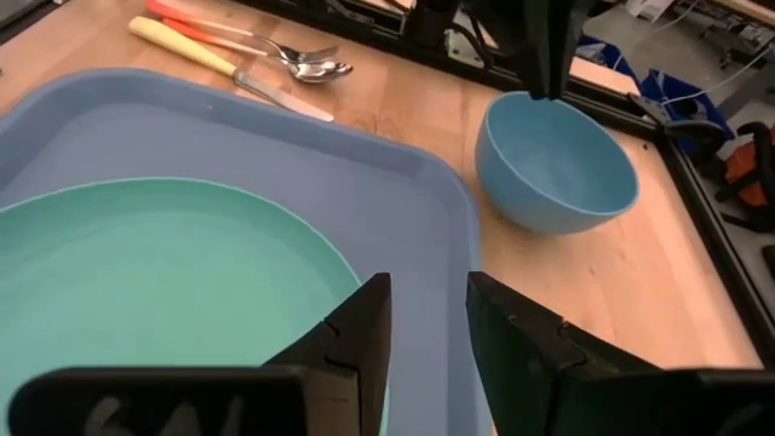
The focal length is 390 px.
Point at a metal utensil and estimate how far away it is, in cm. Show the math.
Location: (149, 29)
Endpoints: (132, 20), (332, 120)
Span in pixels = √((332 - 132)² + (120 - 20)²) = 224 px
Physical span ≈ 21.6 cm
Distance = focal length × physical span / span in pixels = 390 × 21.6 / 224 = 37.6 cm
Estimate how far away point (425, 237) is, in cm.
33.0
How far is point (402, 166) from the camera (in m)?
0.363
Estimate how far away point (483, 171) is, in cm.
33.3
